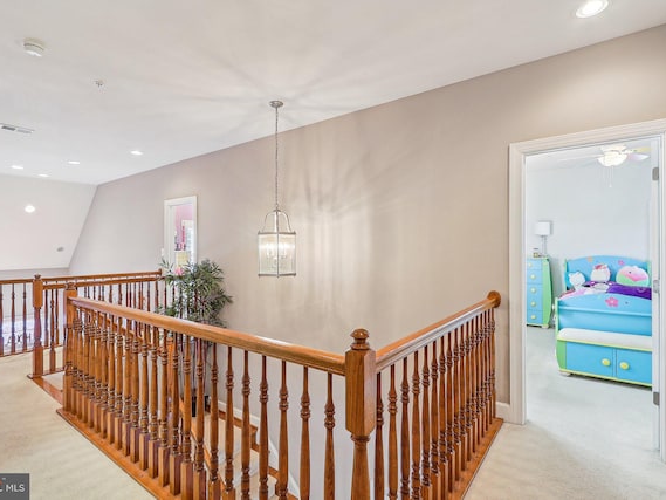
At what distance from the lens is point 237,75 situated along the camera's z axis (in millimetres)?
2719

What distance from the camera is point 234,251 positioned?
15.0 ft

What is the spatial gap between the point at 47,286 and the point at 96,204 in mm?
3915

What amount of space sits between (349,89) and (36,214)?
6929 mm

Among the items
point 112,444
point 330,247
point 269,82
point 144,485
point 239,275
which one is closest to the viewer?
point 144,485

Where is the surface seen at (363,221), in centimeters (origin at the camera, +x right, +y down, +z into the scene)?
(29, -27, 343)

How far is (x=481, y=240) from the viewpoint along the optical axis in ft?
9.09

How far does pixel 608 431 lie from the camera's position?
2.53 metres

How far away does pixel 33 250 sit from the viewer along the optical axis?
23.1ft

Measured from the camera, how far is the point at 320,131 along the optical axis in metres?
3.74

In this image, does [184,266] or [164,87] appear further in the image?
[184,266]

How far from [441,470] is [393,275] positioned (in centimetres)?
174

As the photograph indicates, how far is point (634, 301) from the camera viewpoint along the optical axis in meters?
3.63

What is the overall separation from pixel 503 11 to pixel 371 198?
5.58 feet

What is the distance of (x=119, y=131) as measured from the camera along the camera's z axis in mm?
3942

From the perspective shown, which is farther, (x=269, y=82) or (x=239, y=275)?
(x=239, y=275)

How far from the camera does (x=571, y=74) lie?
2.44 m

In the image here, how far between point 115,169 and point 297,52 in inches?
185

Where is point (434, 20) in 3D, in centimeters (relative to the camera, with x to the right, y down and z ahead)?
(60, -135, 210)

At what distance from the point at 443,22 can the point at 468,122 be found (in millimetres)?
897

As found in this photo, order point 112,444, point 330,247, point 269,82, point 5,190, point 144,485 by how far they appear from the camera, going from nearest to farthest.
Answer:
point 144,485 < point 112,444 < point 269,82 < point 330,247 < point 5,190

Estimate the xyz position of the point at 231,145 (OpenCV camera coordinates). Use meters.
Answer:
(-1.34, -1.37, 4.59)

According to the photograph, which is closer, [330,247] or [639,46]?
[639,46]
